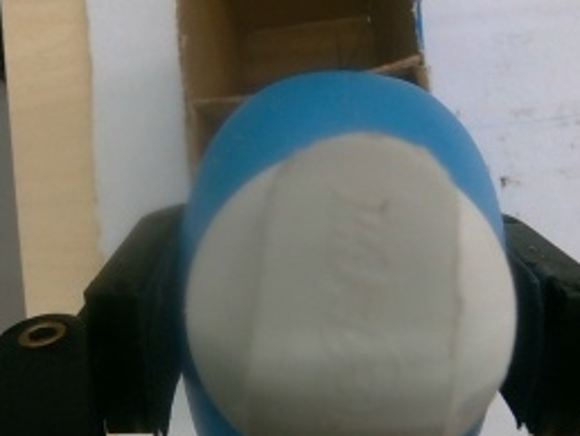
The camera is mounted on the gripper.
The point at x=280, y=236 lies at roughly 0.067 m from the camera.
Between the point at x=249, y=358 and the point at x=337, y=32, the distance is 0.336 m.
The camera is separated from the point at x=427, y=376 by 0.064 m.
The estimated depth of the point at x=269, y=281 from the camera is 0.067 m.
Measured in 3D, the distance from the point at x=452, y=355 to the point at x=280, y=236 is 0.028 m.
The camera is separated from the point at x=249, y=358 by 0.066 m.
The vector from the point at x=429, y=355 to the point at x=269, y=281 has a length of 0.023 m.
